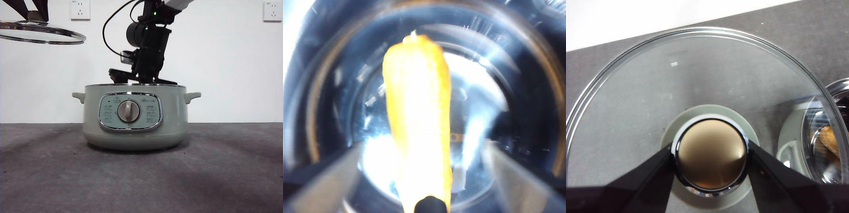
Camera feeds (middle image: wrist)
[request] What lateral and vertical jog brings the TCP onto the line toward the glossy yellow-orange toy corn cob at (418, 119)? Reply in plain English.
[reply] The offset is 0.5 cm to the left and 2.9 cm up.
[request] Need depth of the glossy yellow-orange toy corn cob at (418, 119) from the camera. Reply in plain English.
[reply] Depth: 10.2 cm.
